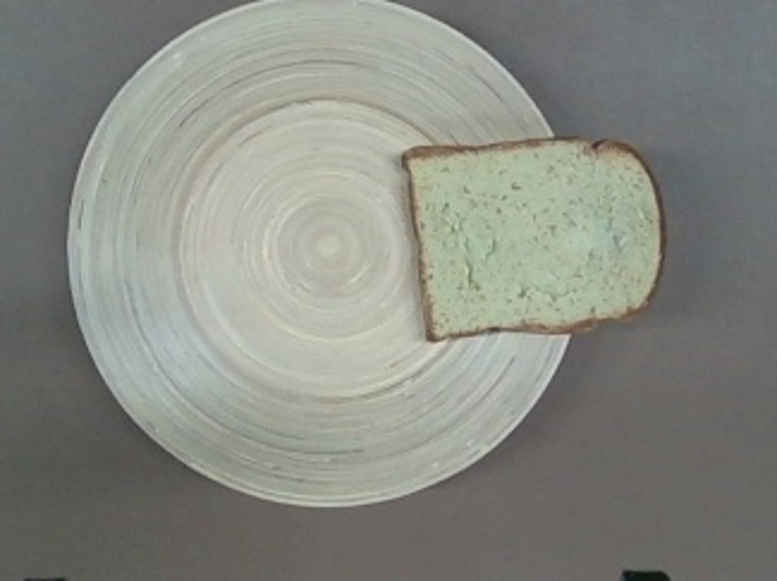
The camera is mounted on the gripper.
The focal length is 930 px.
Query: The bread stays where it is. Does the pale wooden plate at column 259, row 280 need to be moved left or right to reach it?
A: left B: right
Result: B
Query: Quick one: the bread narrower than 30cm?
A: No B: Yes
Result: B
